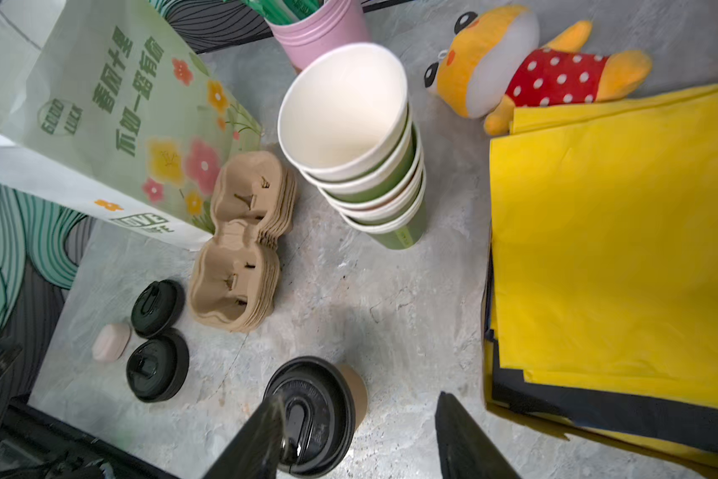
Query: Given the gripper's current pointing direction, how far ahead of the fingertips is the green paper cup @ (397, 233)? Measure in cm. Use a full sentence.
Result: Only counting the approach direction, the green paper cup @ (397, 233) is forward of the fingertip plane by 18.8 cm.
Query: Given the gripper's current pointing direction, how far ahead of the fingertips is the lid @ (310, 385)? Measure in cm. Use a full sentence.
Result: Only counting the approach direction, the lid @ (310, 385) is forward of the fingertip plane by 10.4 cm.
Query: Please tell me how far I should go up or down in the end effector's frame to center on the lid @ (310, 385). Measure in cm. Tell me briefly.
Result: The gripper should go 11.8 cm down.
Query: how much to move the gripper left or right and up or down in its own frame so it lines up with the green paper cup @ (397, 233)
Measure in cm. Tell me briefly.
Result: Go 4.2 cm to the right and 2.4 cm down.
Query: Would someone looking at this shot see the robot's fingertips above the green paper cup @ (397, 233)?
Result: No.
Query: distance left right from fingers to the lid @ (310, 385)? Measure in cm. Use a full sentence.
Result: The horizontal offset in the image from the tool tip to the lid @ (310, 385) is 3.7 cm to the left.
